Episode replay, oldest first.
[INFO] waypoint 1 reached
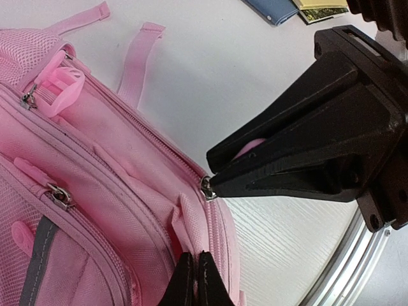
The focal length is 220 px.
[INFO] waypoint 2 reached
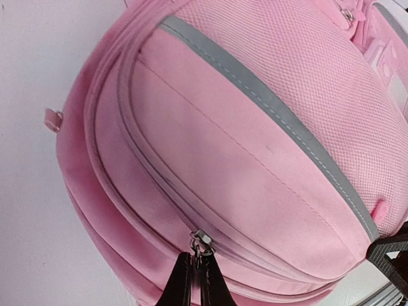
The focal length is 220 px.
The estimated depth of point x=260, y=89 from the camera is 3.8 in.
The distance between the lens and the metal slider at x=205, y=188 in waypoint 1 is 4.0 in.
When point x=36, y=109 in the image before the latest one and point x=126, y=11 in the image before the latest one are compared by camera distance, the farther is point x=126, y=11 in the image before the latest one.
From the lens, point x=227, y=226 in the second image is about 4.0 in away.
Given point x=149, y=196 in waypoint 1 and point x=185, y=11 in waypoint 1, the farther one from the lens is point x=185, y=11 in waypoint 1.
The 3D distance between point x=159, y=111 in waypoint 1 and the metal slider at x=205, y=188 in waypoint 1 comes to 5.2 in.
